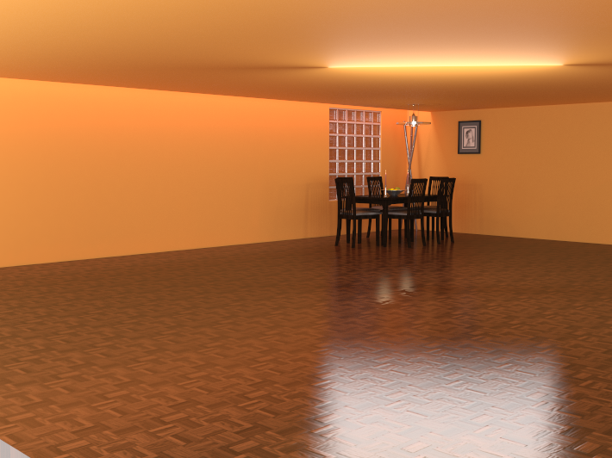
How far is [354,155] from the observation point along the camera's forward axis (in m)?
10.6

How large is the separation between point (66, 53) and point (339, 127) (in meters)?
5.54

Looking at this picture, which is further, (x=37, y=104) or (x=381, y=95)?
(x=381, y=95)

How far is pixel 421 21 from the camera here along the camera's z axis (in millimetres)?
3976

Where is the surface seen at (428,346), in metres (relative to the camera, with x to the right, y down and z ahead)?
(0.66, 0.63, 4.09)

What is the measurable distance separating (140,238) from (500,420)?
589cm

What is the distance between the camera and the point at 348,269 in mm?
7081

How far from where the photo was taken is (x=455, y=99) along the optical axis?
347 inches

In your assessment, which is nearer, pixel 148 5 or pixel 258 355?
pixel 148 5

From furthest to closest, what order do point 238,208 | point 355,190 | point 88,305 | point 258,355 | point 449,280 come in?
point 355,190 → point 238,208 → point 449,280 → point 88,305 → point 258,355

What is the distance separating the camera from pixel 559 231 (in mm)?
9698

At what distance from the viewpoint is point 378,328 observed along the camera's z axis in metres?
4.54

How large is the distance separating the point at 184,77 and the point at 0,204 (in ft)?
7.14

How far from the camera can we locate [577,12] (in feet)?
12.2

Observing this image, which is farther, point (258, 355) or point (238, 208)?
point (238, 208)

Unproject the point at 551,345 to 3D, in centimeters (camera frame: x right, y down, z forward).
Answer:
(132, 63, 412)

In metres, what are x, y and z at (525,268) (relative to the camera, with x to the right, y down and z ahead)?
(2.05, 0.37, 7.15)

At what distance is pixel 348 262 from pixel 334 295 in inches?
76.0

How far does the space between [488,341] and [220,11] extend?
226 cm

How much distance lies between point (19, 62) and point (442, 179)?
5212 mm

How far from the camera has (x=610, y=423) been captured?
288 centimetres

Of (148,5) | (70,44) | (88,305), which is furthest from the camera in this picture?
(88,305)

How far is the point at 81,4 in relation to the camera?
11.7ft
